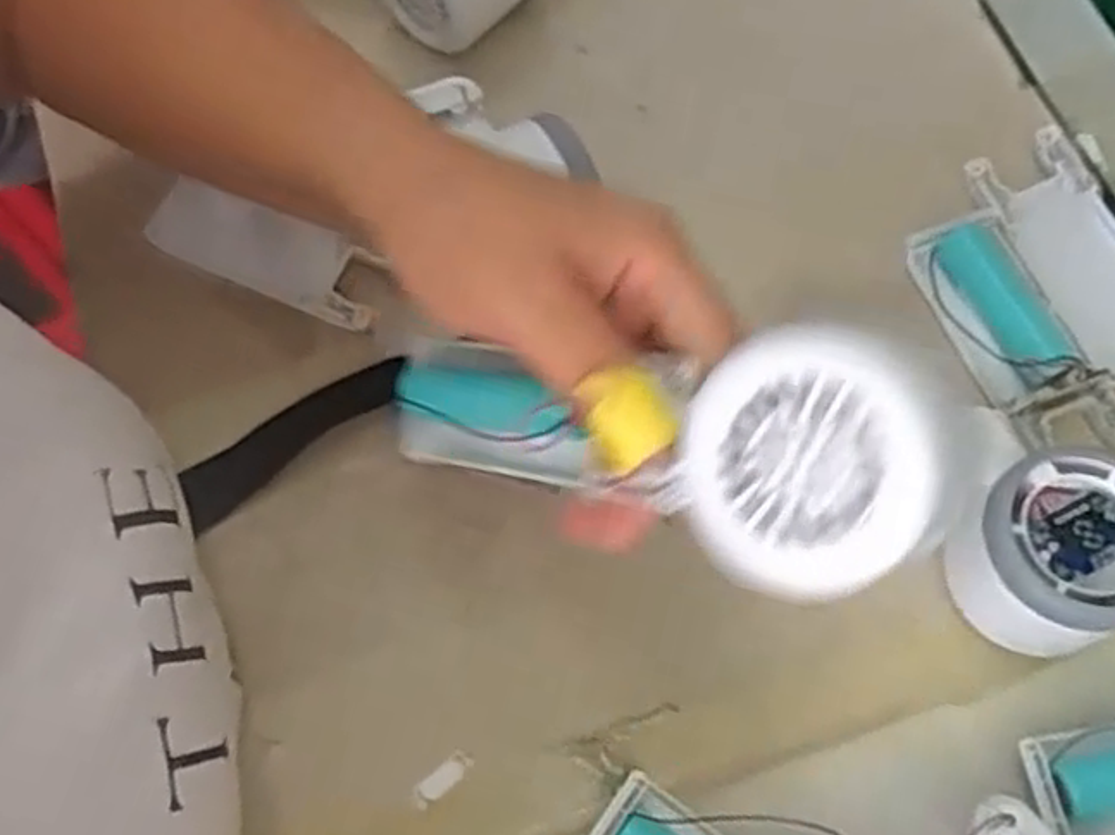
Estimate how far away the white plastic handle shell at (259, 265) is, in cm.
46.1
